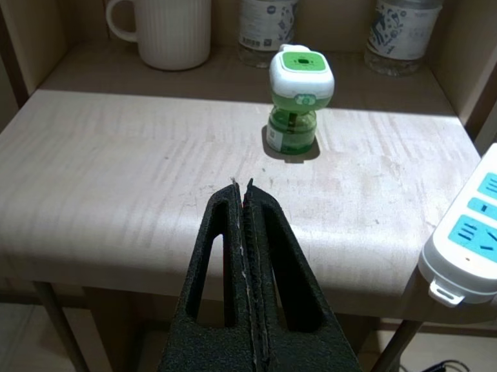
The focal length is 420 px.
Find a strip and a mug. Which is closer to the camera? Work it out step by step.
Strip: pixel (488, 222), depth: about 28.9 cm
Mug: pixel (168, 18), depth: about 47.1 cm
Depths: 28.9 < 47.1
Closer: strip
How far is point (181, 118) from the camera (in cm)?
44.1
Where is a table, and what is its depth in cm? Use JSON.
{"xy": [61, 189], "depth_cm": 36.1}
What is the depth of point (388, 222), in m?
0.333
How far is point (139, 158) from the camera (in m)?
0.391
